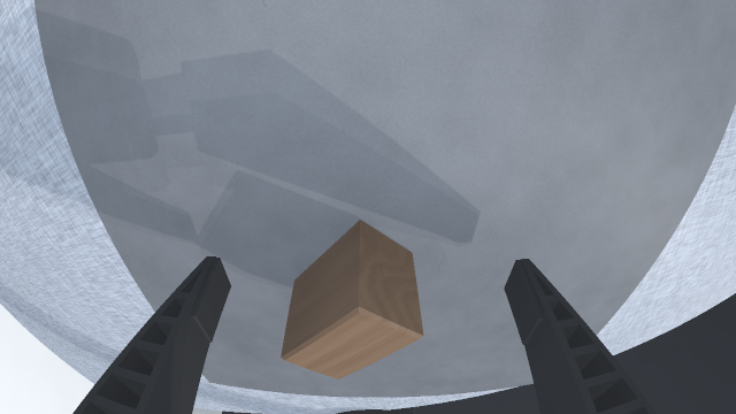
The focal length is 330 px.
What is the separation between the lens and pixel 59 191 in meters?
0.115

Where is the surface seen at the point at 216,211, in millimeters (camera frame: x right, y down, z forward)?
(-59, 2, 121)

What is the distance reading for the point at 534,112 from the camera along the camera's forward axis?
9.6 cm

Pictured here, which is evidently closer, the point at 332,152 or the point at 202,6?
the point at 202,6

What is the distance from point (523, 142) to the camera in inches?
4.06

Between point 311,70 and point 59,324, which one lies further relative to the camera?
point 59,324

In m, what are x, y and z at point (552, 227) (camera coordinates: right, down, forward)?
(0.079, 0.009, 0.127)

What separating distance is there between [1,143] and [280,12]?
0.170 m

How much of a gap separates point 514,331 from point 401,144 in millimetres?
144

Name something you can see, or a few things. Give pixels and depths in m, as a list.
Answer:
- block (353,305): 0.093 m

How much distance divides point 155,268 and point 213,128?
3.60 inches

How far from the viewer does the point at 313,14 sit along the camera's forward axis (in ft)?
0.260

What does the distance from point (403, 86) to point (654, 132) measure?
10.7 centimetres

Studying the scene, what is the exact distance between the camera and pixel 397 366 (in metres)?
0.200

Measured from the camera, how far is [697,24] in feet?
0.221

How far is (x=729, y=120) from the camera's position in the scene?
0.088m

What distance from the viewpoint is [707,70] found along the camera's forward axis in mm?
77

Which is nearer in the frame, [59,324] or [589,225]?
[589,225]
